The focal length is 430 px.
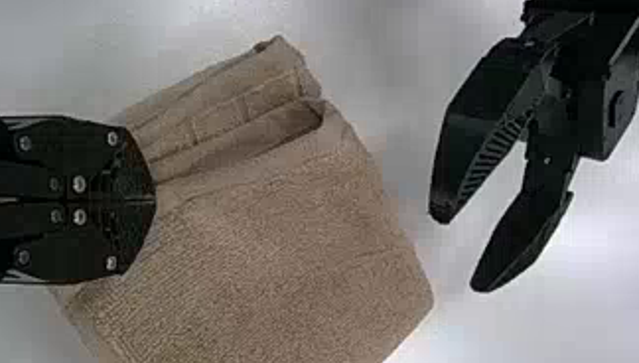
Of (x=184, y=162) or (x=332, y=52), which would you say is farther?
(x=332, y=52)

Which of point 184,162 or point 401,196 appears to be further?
point 401,196

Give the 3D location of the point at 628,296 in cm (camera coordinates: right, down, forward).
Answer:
(38.4, 14.4, 54.4)

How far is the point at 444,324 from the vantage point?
35.4 centimetres

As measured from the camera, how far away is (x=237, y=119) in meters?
0.237

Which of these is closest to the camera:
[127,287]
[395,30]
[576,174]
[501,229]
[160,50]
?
[127,287]

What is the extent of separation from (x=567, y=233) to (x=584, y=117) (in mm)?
267

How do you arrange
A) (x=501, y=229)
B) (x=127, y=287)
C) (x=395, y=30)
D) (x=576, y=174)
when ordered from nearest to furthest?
(x=127, y=287)
(x=501, y=229)
(x=395, y=30)
(x=576, y=174)

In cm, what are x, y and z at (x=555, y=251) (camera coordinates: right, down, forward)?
(24.5, 7.3, 45.4)

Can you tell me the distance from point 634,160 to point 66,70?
64.3 centimetres

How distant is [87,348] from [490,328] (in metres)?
0.329

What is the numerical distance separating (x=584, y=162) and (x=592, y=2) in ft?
0.944

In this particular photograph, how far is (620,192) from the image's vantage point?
21.44 inches

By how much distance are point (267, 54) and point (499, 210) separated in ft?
0.883

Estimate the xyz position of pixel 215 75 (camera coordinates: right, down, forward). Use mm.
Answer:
(-57, -58, 234)

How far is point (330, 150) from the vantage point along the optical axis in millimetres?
250

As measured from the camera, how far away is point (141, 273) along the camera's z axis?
194mm

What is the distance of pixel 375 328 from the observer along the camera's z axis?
10.65 inches

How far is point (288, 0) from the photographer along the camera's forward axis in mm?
284

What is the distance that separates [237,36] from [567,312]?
0.436 metres

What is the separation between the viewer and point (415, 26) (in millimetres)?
351

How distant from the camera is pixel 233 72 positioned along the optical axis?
0.778 ft
